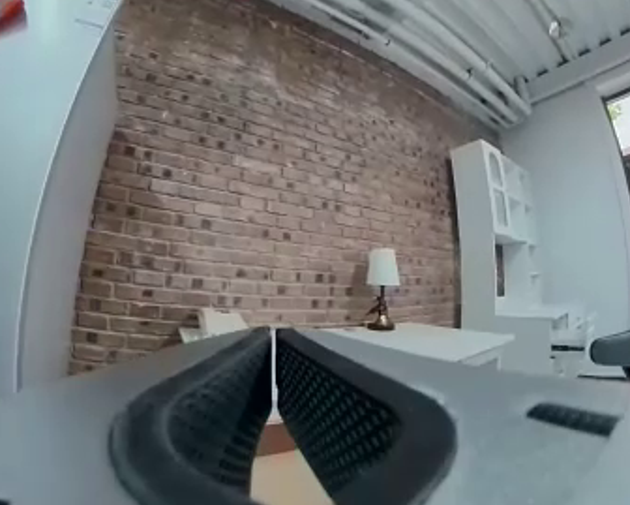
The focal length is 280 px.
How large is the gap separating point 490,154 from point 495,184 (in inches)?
8.98

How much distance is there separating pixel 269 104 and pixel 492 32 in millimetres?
2188

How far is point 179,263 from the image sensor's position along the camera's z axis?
0.985 metres

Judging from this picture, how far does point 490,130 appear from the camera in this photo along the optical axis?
2.695 metres

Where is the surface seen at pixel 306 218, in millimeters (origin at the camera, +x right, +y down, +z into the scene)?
(-37, -155, 1309)

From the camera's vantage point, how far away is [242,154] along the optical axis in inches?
44.85

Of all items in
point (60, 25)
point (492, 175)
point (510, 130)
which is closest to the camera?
point (60, 25)

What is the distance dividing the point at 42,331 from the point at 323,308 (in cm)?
108.1

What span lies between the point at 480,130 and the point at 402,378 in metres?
3.220

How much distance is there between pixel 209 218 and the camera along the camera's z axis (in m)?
1.054

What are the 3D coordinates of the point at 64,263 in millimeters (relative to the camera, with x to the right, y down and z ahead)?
(-608, 57, 546)

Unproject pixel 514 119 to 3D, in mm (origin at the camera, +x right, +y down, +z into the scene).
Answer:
(2116, -1253, 2467)

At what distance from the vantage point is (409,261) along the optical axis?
5.572 feet

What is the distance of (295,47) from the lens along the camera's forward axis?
1.331 metres

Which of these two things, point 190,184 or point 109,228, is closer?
point 109,228

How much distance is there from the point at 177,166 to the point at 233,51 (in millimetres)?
683

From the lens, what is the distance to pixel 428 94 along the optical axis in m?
2.046

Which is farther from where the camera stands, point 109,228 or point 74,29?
point 109,228

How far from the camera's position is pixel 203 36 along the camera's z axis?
1.032 m

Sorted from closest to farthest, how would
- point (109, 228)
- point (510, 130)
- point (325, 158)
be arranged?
point (109, 228), point (325, 158), point (510, 130)

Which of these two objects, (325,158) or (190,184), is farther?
(325,158)

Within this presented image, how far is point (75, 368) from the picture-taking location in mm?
767

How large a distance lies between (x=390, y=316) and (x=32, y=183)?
1.600m
